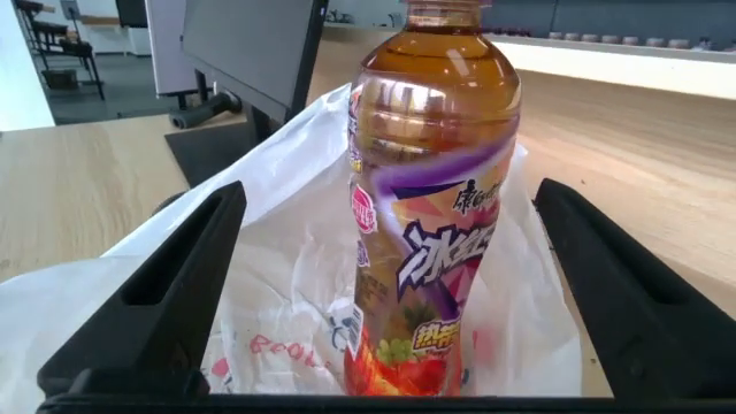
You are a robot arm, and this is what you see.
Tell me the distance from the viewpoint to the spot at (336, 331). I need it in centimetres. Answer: That's 25.6 cm.
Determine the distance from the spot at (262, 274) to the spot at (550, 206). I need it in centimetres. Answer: approx 23.6 cm
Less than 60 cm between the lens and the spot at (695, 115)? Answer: yes
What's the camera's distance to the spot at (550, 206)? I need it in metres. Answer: It's about 0.113 m away.
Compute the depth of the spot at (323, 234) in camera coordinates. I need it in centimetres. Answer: I'd estimate 33.7 cm.
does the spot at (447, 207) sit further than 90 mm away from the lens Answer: yes
